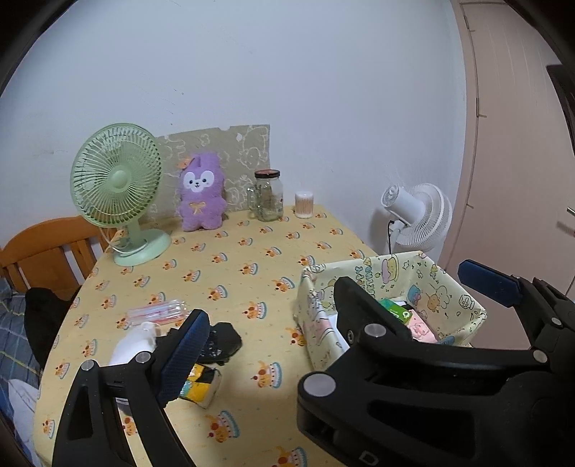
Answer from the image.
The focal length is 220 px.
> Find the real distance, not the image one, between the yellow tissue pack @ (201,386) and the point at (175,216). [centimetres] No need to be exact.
A straight line from the yellow tissue pack @ (201,386) to the point at (175,216) would be 59 centimeters long.
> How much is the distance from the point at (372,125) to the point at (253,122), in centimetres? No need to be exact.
Taking depth into account, the point at (372,125) and the point at (253,122) are 44 centimeters apart.
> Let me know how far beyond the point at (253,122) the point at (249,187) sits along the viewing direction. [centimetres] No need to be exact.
The difference in camera distance, the point at (249,187) minus the point at (253,122), is 10 centimeters.
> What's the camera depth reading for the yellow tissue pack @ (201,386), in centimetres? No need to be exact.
As far as I can tell, the yellow tissue pack @ (201,386) is 20 centimeters from the camera.
